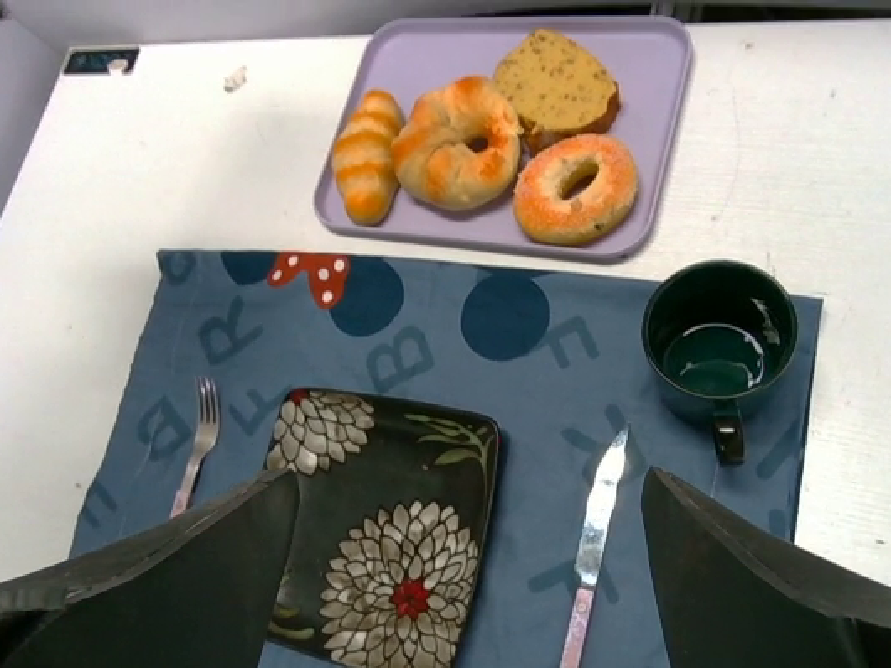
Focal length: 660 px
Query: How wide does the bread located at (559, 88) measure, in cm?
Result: 7.6 cm
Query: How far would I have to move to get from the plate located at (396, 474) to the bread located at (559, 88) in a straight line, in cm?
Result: 33.9 cm
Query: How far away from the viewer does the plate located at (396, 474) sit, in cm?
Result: 50.2 cm
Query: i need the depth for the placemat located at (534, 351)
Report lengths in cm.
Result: 50.5 cm
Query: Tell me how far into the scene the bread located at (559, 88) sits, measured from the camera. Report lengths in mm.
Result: 535 mm
